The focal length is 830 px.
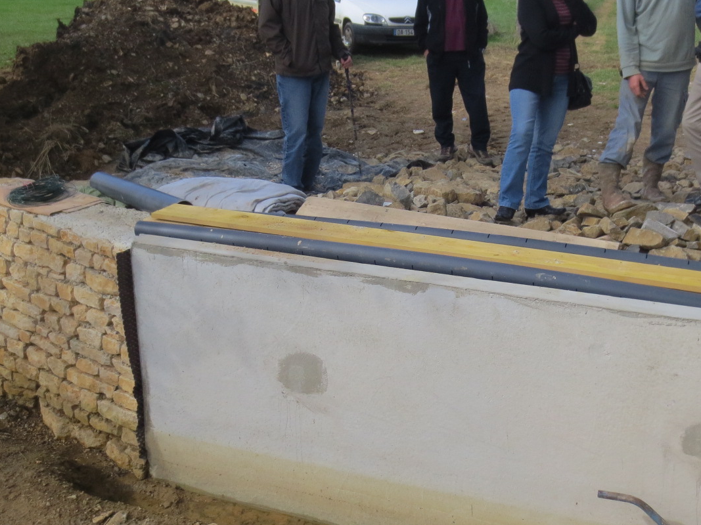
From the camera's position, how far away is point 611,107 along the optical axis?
9.57m

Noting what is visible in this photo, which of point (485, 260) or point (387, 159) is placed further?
point (387, 159)

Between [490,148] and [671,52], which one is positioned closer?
[671,52]

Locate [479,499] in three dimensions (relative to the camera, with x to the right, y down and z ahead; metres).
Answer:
(0.58, 1.05, 3.72)

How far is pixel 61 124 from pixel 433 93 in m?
3.91

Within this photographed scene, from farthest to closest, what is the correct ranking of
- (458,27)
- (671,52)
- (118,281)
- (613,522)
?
(458,27)
(671,52)
(118,281)
(613,522)

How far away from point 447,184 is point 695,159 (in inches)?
72.4

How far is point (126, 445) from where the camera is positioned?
4552 millimetres

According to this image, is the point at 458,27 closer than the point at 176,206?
No

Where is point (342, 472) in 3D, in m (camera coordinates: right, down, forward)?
(-0.03, 0.99, 3.98)

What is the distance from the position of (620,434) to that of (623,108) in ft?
8.87

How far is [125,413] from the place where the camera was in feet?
14.7

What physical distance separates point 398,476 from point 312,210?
71.1 inches

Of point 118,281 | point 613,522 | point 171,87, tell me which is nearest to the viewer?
point 613,522

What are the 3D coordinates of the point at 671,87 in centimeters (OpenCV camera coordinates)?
(208, -113, 522)

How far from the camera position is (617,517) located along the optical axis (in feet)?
11.3

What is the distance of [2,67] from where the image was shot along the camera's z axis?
13015mm

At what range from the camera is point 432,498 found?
3828 mm

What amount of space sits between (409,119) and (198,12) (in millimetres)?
5108

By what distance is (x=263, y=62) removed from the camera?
1232cm

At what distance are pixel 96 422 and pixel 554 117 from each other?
11.0 ft

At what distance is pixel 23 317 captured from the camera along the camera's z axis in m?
4.90

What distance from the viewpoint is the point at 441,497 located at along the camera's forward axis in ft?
12.5
